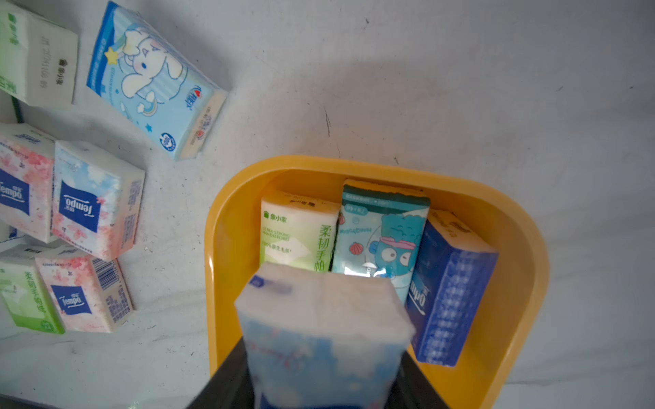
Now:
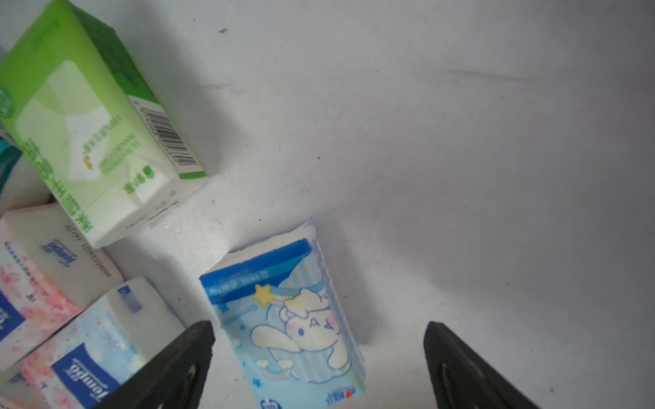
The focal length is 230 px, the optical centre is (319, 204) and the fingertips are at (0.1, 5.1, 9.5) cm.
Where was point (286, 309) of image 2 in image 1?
[127, 56]
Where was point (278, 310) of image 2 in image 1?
[124, 60]
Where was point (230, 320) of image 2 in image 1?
[110, 93]
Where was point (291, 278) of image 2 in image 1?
[116, 30]
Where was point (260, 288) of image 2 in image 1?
[107, 53]
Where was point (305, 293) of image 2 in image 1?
[129, 35]
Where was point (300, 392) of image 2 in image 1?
[170, 112]
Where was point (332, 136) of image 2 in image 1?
out of view
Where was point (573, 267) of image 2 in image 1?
out of view
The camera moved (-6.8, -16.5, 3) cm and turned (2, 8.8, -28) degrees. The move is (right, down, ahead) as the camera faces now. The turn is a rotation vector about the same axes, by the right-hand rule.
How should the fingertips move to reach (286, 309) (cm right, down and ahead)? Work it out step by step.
In image 1: (127, 56)
Lens distortion: small
With the camera's turn undone = (127, 56) rotated by (-2, -8.8, 28) degrees = (173, -38)
Parallax in y = -38 - 309 = -347 px
Pixels from centre = -38 - 204 = -242 px
Depth = (focal length × move down - pixels from centre × move ahead) / parallax = (230 × (-16.5) - (-242) × 3) / (-347) = (-3795 - (-726)) / (-347) = -3069 / (-347) = 8.8 cm
Right of the camera ≈ -1.3 cm
Down from the camera ≈ 3.8 cm
Offset = (right, down, depth) - fingertips = (-1.3, 3.8, 8.8) - (0.1, 5.1, 9.5) = (-1.4, -1.3, -0.7) cm
Between the fingers? maybe
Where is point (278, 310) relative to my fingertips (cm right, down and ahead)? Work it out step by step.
In image 1: (124, 60)
Lens distortion: small
With the camera's turn undone = (124, 60) rotated by (-2, -8.8, 28) degrees = (167, -36)
Parallax in y = -36 - 310 = -346 px
Pixels from centre = -36 - 204 = -240 px
Depth = (focal length × move down - pixels from centre × move ahead) / parallax = (230 × (-16.5) - (-240) × 3) / (-346) = (-3795 - (-720)) / (-346) = -3075 / (-346) = 8.9 cm
Right of the camera ≈ -1.6 cm
Down from the camera ≈ 3.8 cm
Offset = (right, down, depth) - fingertips = (-1.6, 3.8, 8.9) - (0.1, 5.1, 9.5) = (-1.7, -1.3, -0.6) cm
Between the fingers? maybe
